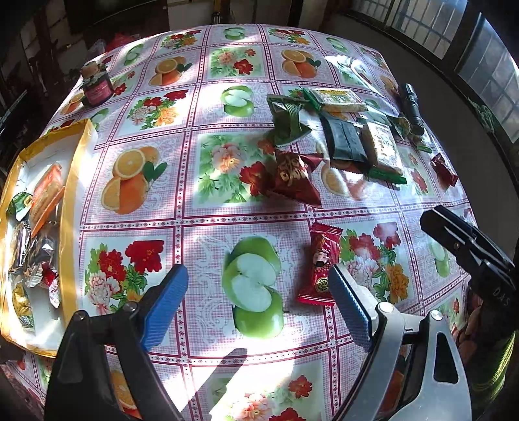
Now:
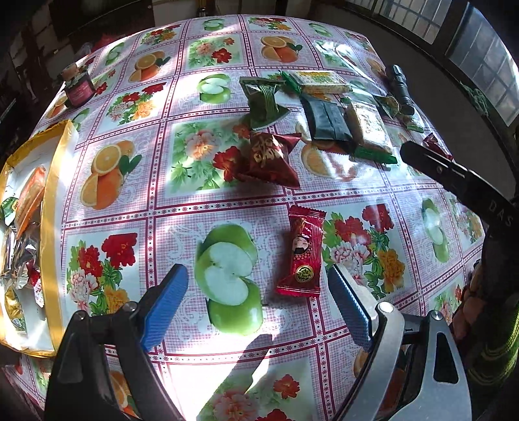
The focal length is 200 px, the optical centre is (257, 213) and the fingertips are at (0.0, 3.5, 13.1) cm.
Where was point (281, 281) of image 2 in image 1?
[302, 291]
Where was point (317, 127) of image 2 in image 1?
[336, 147]
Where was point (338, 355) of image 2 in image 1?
[347, 359]
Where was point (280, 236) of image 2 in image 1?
[301, 250]
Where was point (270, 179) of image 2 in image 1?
[295, 197]
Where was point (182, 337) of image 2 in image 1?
[206, 341]
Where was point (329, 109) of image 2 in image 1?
[346, 129]
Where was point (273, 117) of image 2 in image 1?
[295, 135]
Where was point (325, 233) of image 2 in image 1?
[341, 248]
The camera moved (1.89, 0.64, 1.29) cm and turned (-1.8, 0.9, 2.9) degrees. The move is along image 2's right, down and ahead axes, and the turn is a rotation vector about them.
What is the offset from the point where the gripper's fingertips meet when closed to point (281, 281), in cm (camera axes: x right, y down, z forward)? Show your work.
In image 1: (302, 291)
Lens distortion: too large to triangulate
Estimated depth ≈ 13.4 cm
Right of the camera ≈ 1.7 cm
Down from the camera ≈ 4.8 cm
Offset = (right, down, depth) - fingertips = (1.7, 4.8, 13.4) - (0.0, 3.5, 13.1) = (1.7, 1.3, 0.3) cm
Is that point where the fingertips would close? maybe
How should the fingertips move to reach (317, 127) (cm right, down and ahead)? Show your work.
In image 1: (336, 147)
Lens distortion: too large to triangulate
Estimated depth ≈ 20.1 cm
Right of the camera ≈ 6.7 cm
Down from the camera ≈ -9.6 cm
Offset = (right, down, depth) - fingertips = (6.7, -9.6, 20.1) - (0.0, 3.5, 13.1) = (6.7, -13.1, 7.0) cm
Is that point where the fingertips would close? no
